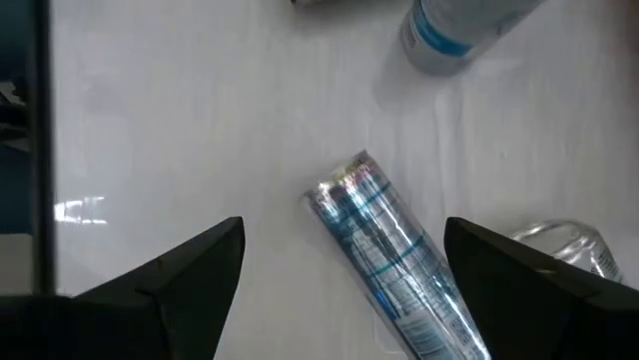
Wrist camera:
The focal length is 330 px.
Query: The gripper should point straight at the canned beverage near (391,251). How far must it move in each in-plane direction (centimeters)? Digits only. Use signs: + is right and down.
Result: +3.0, +4.4
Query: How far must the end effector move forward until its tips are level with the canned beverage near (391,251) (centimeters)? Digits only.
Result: 5.7
